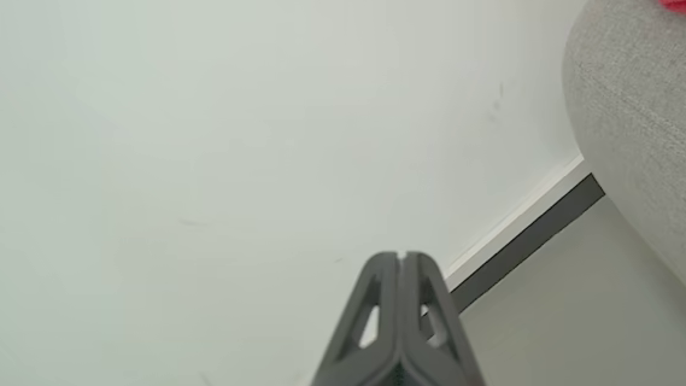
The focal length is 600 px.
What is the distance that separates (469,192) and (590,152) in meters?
0.35

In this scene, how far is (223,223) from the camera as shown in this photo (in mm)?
749

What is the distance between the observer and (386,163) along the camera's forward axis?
0.72 m

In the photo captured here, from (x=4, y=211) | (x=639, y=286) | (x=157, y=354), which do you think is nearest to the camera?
(x=639, y=286)

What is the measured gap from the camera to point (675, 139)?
0.28m

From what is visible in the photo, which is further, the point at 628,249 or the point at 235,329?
the point at 235,329

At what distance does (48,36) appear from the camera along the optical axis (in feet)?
2.08

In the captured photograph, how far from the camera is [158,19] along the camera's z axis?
633 millimetres

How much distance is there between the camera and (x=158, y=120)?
0.68 metres

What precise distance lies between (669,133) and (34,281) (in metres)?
0.75

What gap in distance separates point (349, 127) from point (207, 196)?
0.19 meters

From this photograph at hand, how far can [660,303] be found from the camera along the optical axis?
0.60 m

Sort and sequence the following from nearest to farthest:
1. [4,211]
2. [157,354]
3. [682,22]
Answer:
1. [682,22]
2. [4,211]
3. [157,354]

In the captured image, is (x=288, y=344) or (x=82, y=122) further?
(x=288, y=344)

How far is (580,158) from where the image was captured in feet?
2.41

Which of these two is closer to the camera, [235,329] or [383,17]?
[383,17]

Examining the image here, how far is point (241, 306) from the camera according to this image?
0.81 m

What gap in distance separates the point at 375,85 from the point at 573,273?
0.34 meters

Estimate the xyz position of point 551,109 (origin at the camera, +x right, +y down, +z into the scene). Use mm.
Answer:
(252, -102, 699)

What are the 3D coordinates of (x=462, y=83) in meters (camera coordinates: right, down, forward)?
(0.138, -0.126, 0.680)

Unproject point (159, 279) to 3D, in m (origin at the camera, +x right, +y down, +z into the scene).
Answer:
(-0.236, 0.113, 0.783)

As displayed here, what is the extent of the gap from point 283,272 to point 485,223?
0.906ft

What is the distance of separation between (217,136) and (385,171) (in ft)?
0.66
